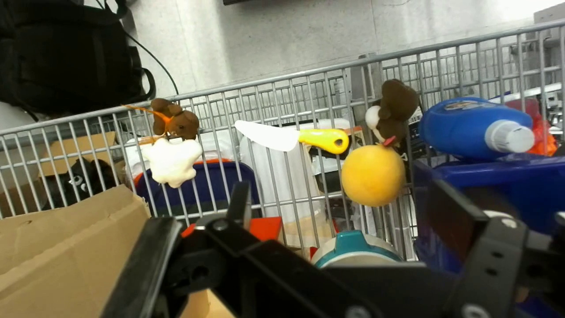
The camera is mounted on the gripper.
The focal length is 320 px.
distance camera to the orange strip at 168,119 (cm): 36.1
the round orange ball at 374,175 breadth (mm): 63
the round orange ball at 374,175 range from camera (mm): 320
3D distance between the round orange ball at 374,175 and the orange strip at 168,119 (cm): 22.9
